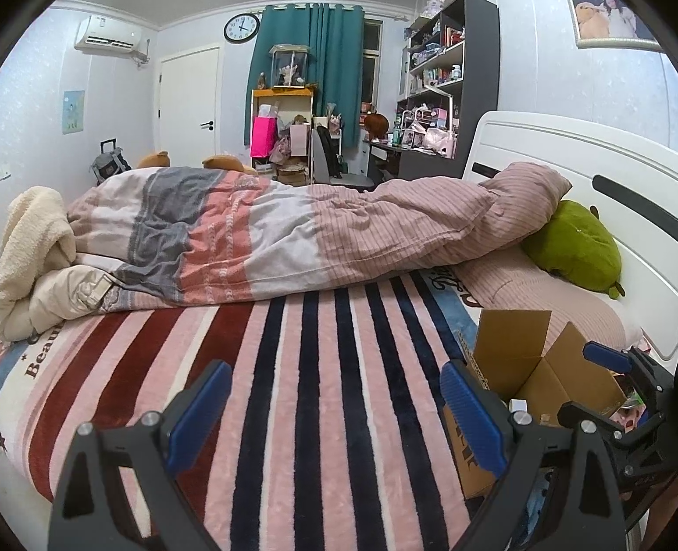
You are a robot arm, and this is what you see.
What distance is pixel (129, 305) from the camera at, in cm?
45.4 cm
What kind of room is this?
A bedroom
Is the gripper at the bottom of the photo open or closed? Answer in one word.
Open
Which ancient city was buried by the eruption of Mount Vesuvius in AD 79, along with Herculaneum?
Pompeii
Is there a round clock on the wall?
Yes, there is
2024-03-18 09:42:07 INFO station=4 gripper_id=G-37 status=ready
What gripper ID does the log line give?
G-37
